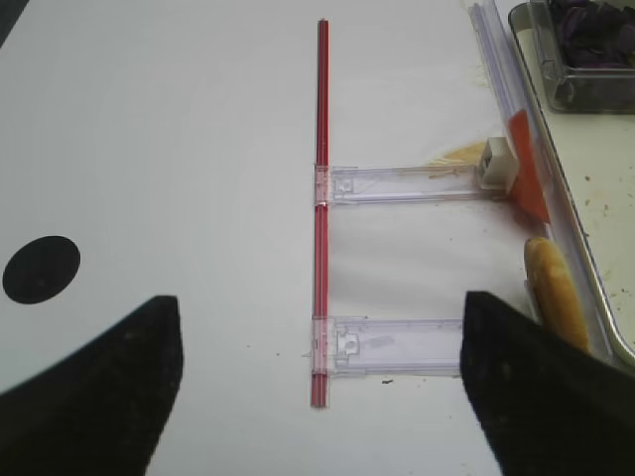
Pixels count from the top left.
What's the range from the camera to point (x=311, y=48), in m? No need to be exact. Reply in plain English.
The camera is separated from point (x=311, y=48) by 0.51 meters.
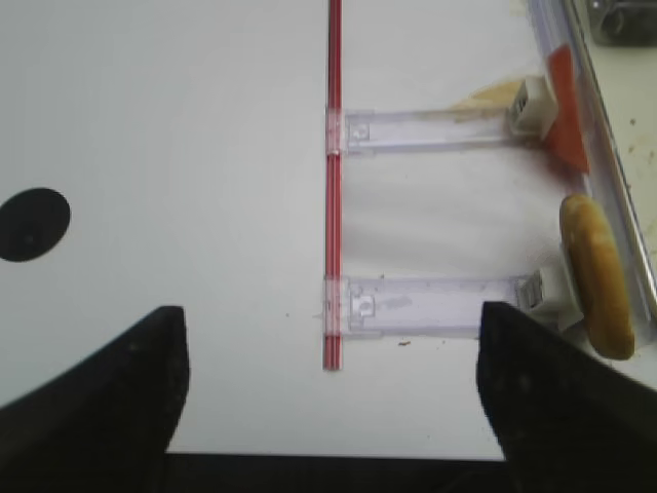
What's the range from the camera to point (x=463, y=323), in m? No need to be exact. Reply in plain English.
The camera is separated from point (x=463, y=323) by 0.31 meters.
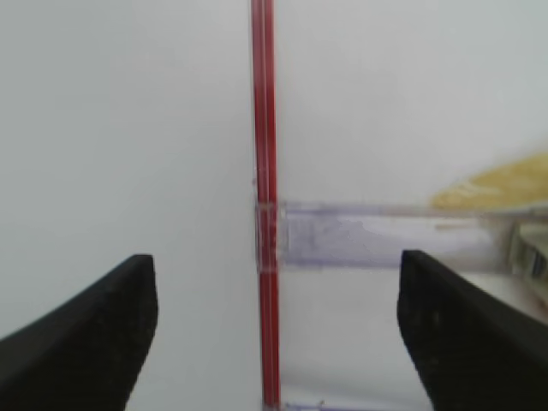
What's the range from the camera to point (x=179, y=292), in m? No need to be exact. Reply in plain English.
The camera is separated from point (x=179, y=292) by 0.26 meters.
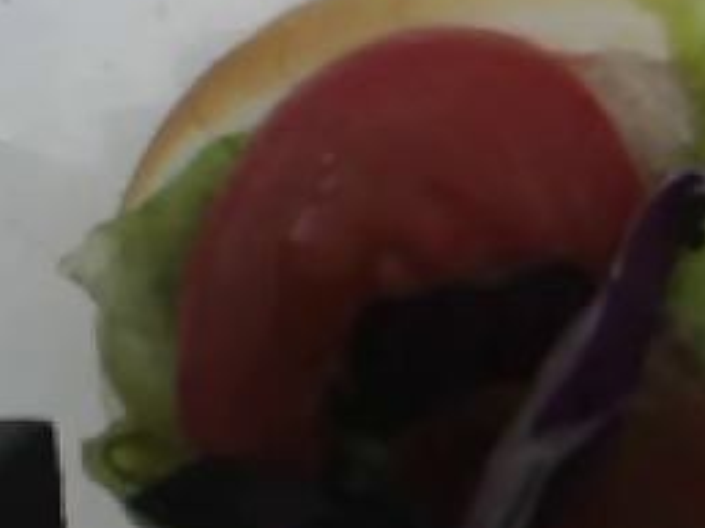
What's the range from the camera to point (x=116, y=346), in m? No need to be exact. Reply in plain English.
The camera is separated from point (x=116, y=346) by 0.15 meters.
